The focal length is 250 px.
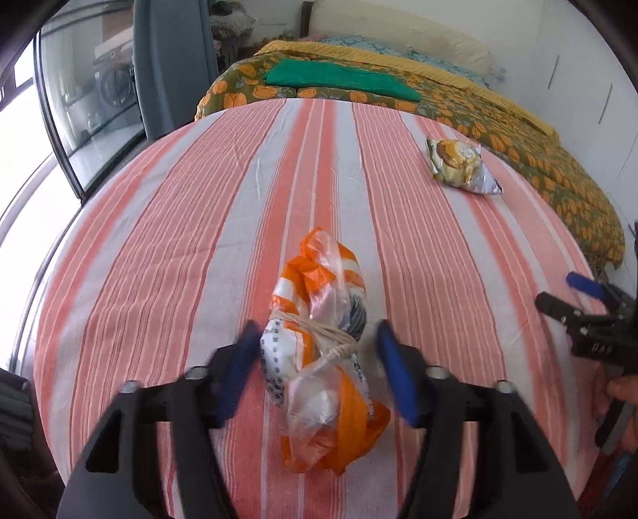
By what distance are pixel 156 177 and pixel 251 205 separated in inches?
4.87

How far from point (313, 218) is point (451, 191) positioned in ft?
0.520

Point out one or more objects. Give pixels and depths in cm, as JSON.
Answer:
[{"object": "bed", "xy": [159, 223], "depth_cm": 16.3}, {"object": "tied plastic bag", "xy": [319, 351], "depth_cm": 9.0}]

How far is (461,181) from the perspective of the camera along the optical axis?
21.8 centimetres

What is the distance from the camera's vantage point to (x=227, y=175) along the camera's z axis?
201 millimetres

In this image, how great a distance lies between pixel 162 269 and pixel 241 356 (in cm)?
9.6

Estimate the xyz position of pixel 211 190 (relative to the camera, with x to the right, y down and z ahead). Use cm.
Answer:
(-9.2, -6.6, 18.8)

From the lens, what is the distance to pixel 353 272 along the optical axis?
11.1 centimetres

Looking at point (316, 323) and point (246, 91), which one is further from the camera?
point (246, 91)

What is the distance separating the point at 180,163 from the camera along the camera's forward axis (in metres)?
0.211

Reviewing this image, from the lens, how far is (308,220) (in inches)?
6.88

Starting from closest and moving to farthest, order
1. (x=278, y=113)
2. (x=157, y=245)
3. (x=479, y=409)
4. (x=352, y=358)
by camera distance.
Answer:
1. (x=479, y=409)
2. (x=352, y=358)
3. (x=157, y=245)
4. (x=278, y=113)

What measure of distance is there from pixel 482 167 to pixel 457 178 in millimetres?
37

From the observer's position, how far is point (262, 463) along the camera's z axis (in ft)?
0.277

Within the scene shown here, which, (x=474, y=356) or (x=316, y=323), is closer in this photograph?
(x=316, y=323)

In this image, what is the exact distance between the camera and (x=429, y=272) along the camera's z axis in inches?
6.19

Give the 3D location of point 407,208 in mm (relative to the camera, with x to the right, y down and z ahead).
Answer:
(77, -51, 196)

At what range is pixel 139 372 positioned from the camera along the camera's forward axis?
3.91 inches
